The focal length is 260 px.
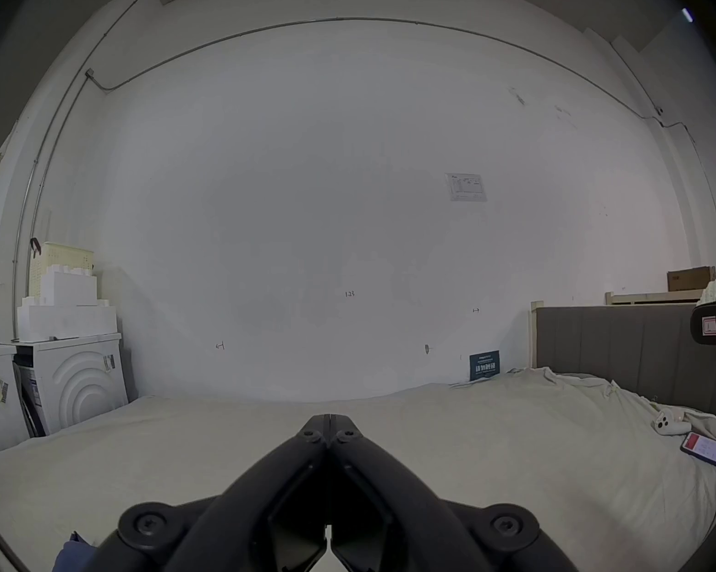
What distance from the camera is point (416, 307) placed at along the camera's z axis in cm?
119.5

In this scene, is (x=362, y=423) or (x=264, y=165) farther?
(x=264, y=165)

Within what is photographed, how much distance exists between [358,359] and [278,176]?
98.5 cm

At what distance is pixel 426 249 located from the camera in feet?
4.02

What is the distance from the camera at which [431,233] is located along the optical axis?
1235 mm

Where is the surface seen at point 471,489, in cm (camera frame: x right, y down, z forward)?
(24.7, 40.5, 39.0)

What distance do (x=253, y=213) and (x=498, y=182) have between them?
1349 millimetres

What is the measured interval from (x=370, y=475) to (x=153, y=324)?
4.981ft

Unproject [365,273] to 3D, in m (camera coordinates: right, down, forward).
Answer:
(0.033, -0.057, 1.192)

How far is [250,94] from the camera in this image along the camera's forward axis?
1.25 m

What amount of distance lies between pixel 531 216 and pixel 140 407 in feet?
7.36

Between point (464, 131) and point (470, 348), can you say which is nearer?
point (470, 348)

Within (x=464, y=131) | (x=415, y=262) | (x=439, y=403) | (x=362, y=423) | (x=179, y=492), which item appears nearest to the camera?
(x=179, y=492)

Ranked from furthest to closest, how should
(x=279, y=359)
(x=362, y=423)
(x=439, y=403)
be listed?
1. (x=279, y=359)
2. (x=439, y=403)
3. (x=362, y=423)

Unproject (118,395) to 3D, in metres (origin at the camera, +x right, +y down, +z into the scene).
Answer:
(-1.219, 0.551, 0.859)

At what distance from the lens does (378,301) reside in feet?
3.89

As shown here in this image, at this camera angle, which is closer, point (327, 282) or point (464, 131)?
point (327, 282)

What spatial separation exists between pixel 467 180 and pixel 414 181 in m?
0.31

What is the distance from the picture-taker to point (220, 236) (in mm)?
1163

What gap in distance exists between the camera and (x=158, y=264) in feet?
3.71

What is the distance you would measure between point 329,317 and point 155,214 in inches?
46.18

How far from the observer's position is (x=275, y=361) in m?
1.12

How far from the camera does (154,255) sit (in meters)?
1.13
